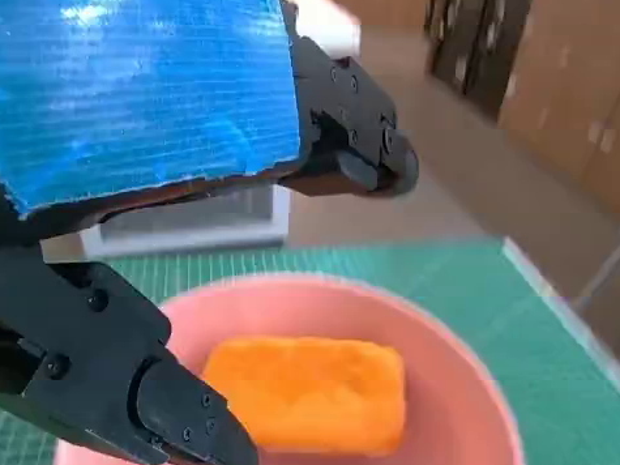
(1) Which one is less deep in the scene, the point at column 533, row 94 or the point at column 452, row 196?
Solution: point at column 452, row 196
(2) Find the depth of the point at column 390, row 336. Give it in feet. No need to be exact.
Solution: 1
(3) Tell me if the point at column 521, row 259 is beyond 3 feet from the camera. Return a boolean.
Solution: False
